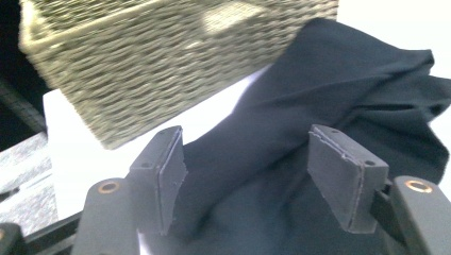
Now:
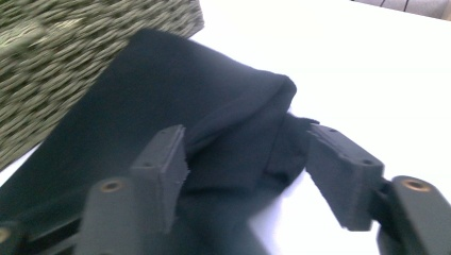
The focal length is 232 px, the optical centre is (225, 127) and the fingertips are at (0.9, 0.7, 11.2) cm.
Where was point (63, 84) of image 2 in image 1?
[258, 47]
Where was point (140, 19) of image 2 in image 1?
[307, 13]
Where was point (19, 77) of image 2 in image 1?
[244, 36]
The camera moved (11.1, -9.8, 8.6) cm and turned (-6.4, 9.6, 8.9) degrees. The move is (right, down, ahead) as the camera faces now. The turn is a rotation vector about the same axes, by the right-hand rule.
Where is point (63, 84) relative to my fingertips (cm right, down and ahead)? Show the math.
Same point in image 1: (258, 47)
Lens distortion: small
With the camera's turn undone = (258, 47) rotated by (6.4, -9.6, -8.9) degrees = (204, 16)
Disparity in x = 204 - 63 = 141 px
Pixels from centre = 204 - 225 = -21 px
Depth = (focal length * move right - pixels from centre * move ahead) / disparity = (232 * 11.1 - (-21) * 8.6) / 141 = (2575.2 - (-180.6)) / 141 = 2755.8 / 141 = 19.5 cm
Right of the camera = (x - centre x) * depth / focal length = (63 - 225) * 19.5 / 232 = -13.6 cm
Down from the camera = (y - centre y) * depth / focal length = (84 - 127) * 19.5 / 232 = -3.6 cm
From the fingertips = (right, down, depth) - fingertips = (-13.6, -3.6, 19.5) - (0.9, 0.7, 11.2) = (-14.5, -4.3, 8.3) cm
If I closed now, would that point be between the fingertips? no
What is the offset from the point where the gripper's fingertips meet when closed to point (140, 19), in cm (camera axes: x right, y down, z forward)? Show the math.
Same point in image 1: (307, 13)
Lens distortion: small
With the camera's turn undone = (307, 13) rotated by (6.4, -9.6, -8.9) degrees = (249, -25)
Disparity in x = 249 - 140 = 109 px
Pixels from centre = 249 - 225 = 24 px
Depth = (focal length * move right - pixels from centre * move ahead) / disparity = (232 * 11.1 - 24 * 8.6) / 109 = (2575.2 - 206.4) / 109 = 2368.8 / 109 = 21.7 cm
Right of the camera = (x - centre x) * depth / focal length = (140 - 225) * 21.7 / 232 = -8.0 cm
Down from the camera = (y - centre y) * depth / focal length = (19 - 127) * 21.7 / 232 = -10.1 cm
From the fingertips = (right, down, depth) - fingertips = (-8.0, -10.1, 21.7) - (0.9, 0.7, 11.2) = (-8.9, -10.8, 10.5) cm
If I closed now, would that point be between the fingertips? no
